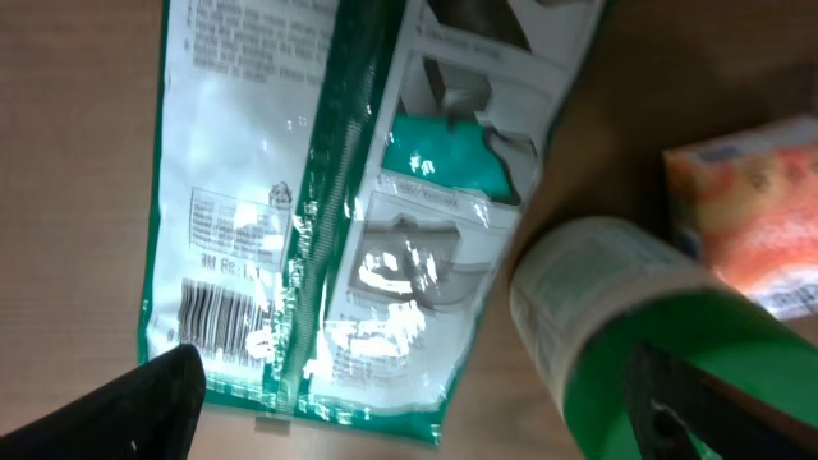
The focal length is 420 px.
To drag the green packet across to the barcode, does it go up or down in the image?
Down
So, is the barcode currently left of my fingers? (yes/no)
Yes
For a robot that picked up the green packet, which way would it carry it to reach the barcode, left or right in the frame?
Left
